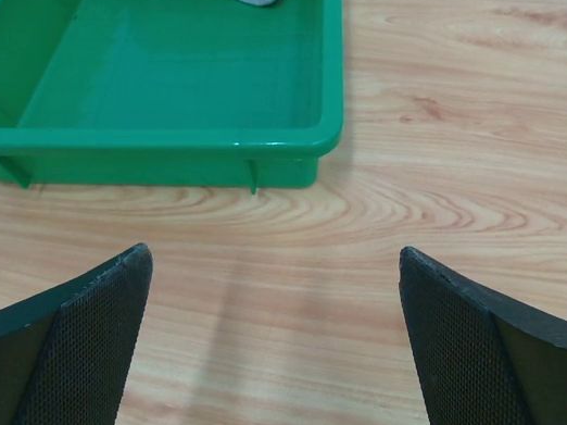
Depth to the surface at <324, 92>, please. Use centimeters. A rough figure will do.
22 centimetres.
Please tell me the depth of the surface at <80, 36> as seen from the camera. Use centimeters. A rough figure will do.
35 centimetres.
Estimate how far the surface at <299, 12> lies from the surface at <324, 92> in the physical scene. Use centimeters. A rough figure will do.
16 centimetres.
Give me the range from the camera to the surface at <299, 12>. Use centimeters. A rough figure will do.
34 centimetres.
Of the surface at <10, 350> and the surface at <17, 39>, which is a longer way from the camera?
The surface at <17, 39>.
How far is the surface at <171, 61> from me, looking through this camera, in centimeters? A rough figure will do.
33 centimetres.
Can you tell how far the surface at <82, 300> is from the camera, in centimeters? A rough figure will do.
10 centimetres.
